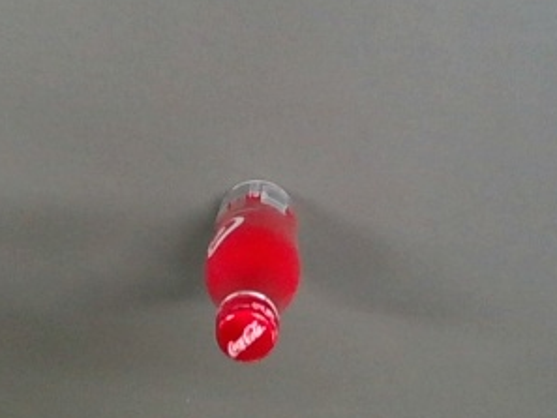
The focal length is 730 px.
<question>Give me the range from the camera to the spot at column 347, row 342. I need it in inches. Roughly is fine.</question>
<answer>Roughly 20 in from the viewpoint.</answer>
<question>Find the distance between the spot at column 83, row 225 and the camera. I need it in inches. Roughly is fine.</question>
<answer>19 in or so.</answer>
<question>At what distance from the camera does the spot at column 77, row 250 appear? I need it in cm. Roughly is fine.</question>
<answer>Around 49 cm.</answer>
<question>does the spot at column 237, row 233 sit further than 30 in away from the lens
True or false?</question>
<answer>false</answer>
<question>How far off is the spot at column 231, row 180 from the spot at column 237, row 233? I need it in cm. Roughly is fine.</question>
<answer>11 cm</answer>
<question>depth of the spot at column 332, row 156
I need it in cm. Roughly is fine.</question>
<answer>Depth: 48 cm.</answer>
